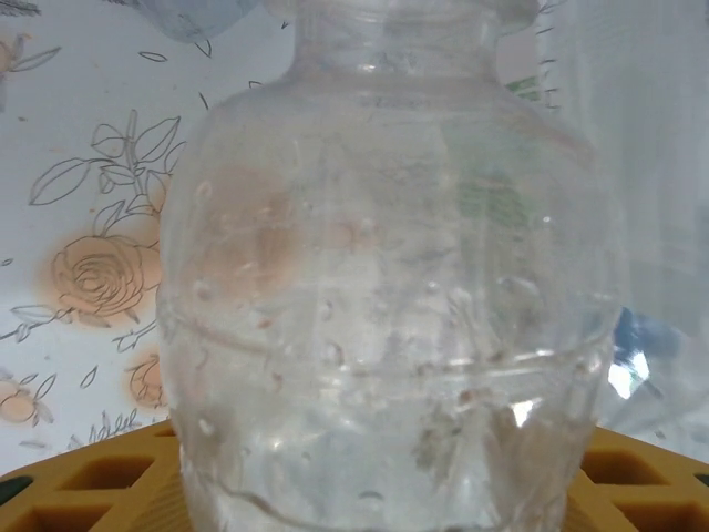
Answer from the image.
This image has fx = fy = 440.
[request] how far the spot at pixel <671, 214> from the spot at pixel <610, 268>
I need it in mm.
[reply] 31 mm.
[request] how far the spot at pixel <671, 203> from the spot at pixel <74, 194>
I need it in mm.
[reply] 210 mm.
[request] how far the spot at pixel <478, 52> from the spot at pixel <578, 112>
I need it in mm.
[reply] 43 mm.
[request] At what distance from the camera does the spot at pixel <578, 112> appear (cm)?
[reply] 15.1 cm.
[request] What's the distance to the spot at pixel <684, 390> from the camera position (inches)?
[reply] 7.6 in.
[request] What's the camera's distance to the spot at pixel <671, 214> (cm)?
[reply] 16.8 cm.
